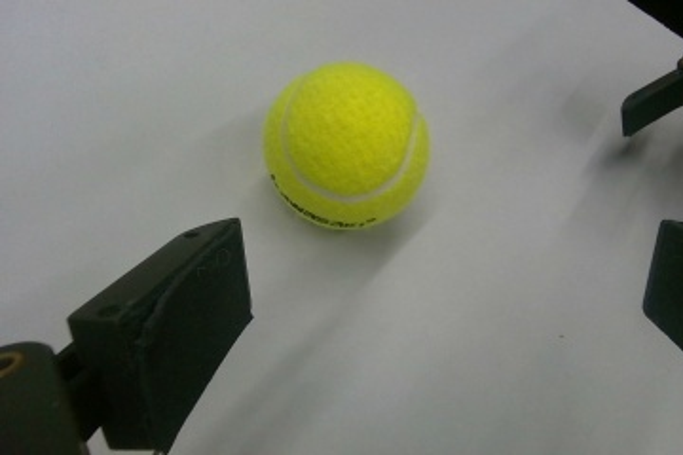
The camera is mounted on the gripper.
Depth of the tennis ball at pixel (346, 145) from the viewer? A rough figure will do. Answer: Approx. 14cm
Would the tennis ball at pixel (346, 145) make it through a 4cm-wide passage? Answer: No
